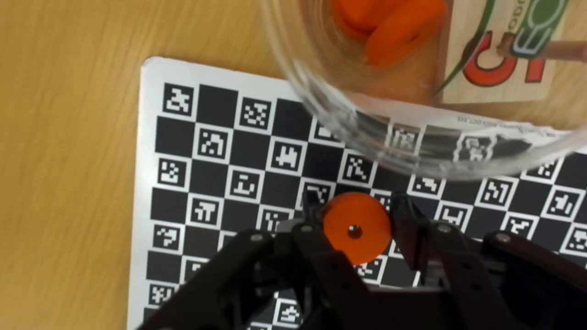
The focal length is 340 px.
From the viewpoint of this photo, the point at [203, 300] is 0.089 m away.
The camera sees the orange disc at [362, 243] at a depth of 0.164 m.
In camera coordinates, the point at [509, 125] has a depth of 0.178 m.
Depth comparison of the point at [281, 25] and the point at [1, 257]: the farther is the point at [1, 257].
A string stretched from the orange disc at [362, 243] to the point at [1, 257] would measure 0.225 m.
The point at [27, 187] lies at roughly 0.197 m from the camera.
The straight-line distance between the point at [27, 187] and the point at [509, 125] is 0.272 m.
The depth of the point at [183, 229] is 0.192 m.
